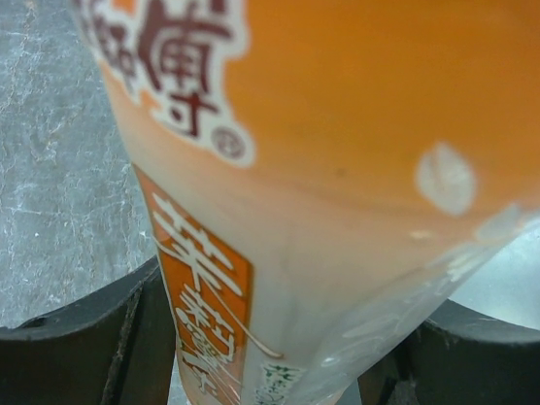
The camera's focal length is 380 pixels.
The distance between the lens and the spot at column 190, row 41 is 2 in.
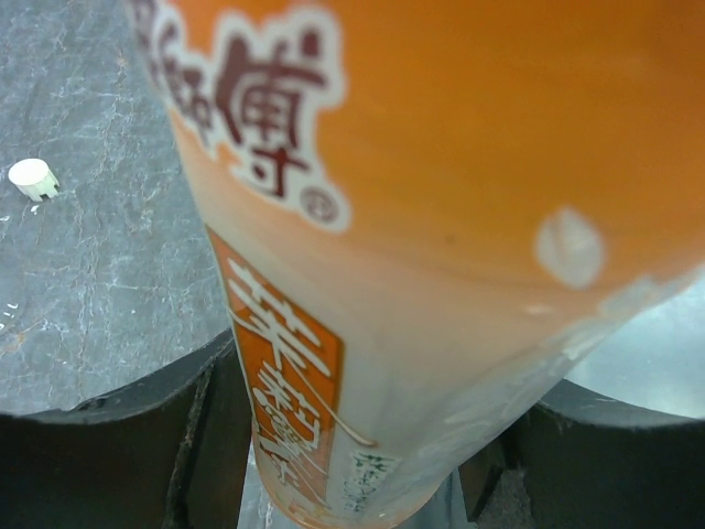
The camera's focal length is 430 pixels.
The distance between the lens and the spot at column 587, row 487 is 2 in.
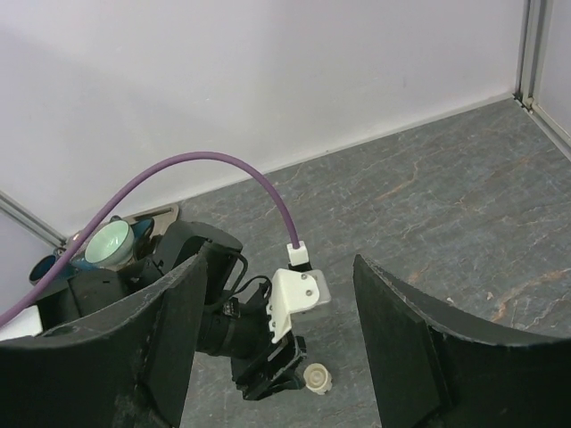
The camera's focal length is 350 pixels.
The distance between the lens and the spot at column 450, row 69 is 26 in.
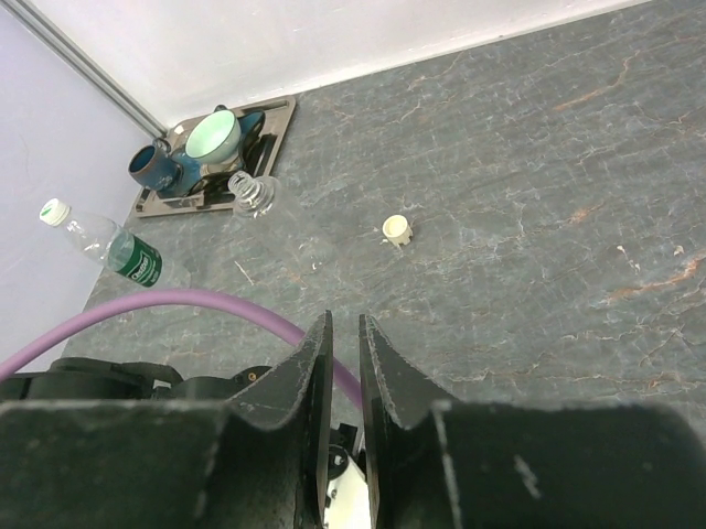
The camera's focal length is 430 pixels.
The distance between the lens and the spot at column 577, row 215 is 19 in.
